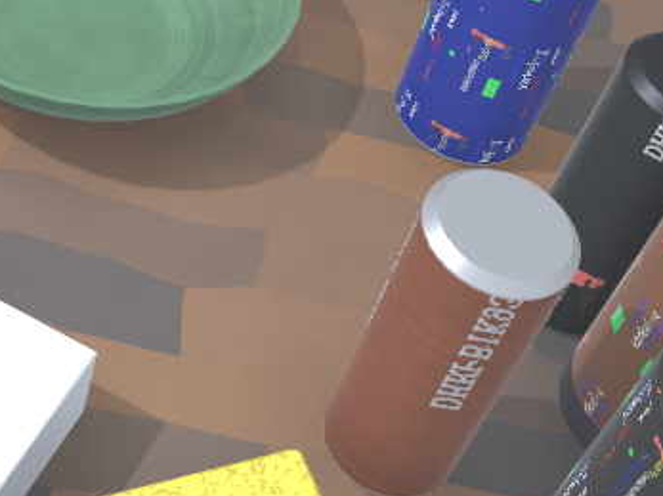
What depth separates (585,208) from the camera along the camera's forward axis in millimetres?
557

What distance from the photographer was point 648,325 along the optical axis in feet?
1.712

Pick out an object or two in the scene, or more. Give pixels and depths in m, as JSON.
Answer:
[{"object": "can", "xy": [507, 18], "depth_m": 0.587}]

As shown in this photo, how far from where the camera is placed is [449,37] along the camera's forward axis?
0.611 metres

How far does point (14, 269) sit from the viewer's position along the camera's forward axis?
557mm

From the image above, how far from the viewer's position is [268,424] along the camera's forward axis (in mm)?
543

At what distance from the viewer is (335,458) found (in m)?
0.534

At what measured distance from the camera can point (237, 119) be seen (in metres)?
0.639
